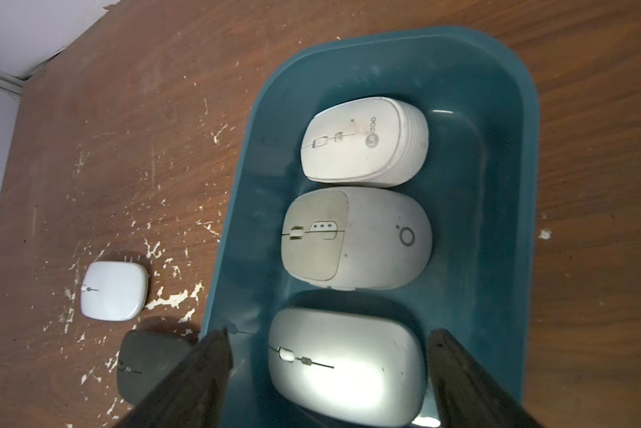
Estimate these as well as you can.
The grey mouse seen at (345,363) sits 9 cm from the gripper's fingertips.
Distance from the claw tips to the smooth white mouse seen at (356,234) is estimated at 8 cm.
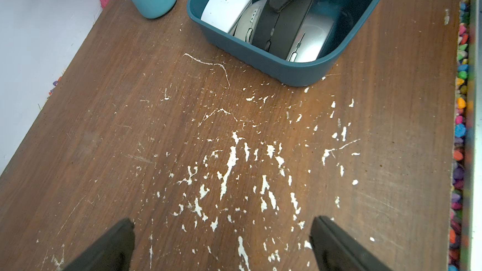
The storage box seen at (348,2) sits 33 cm from the gripper's fingertips.
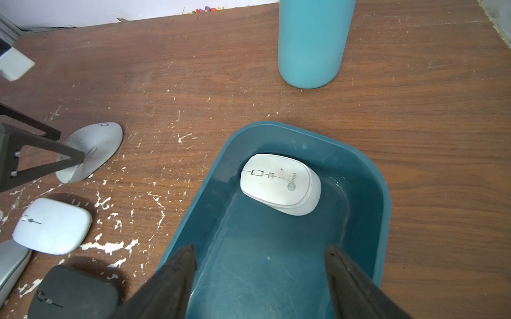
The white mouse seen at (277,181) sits 11 cm from the gripper's fingertips.
